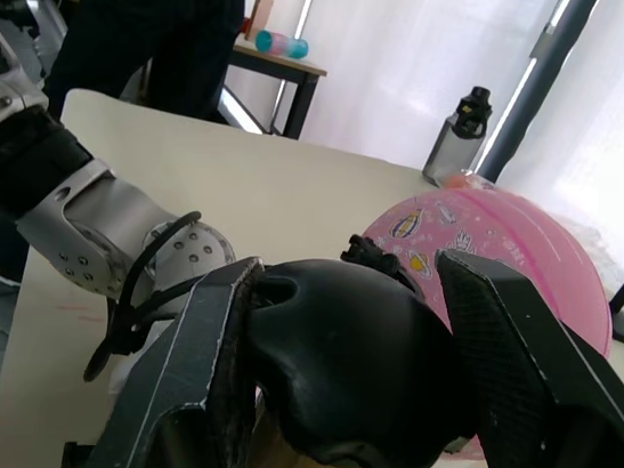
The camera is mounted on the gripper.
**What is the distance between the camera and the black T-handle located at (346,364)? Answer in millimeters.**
The depth is 70 millimeters.

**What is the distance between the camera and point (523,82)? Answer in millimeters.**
The depth is 1024 millimeters.

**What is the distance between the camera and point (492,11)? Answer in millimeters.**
The depth is 1148 millimeters.

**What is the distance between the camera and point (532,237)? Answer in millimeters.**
The depth is 238 millimeters.

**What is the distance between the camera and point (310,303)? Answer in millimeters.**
The depth is 78 millimeters.

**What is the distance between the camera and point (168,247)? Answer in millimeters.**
The depth is 249 millimeters.

